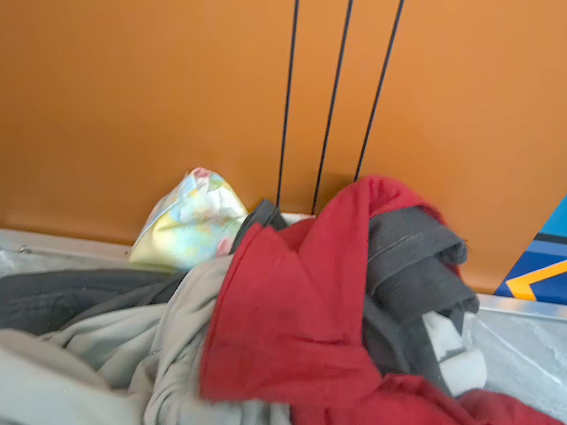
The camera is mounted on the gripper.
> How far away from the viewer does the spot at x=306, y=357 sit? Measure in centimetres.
The camera is 22.2 centimetres from the spot at x=306, y=357.
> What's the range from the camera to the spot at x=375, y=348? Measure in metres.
It's 0.283 metres away.
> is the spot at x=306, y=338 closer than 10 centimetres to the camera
No.
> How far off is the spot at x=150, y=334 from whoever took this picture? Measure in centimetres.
The camera is 26.5 centimetres from the spot at x=150, y=334.
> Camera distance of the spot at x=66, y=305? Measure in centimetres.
Close to 29.8 centimetres.
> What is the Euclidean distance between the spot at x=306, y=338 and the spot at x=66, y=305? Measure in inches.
7.5 inches
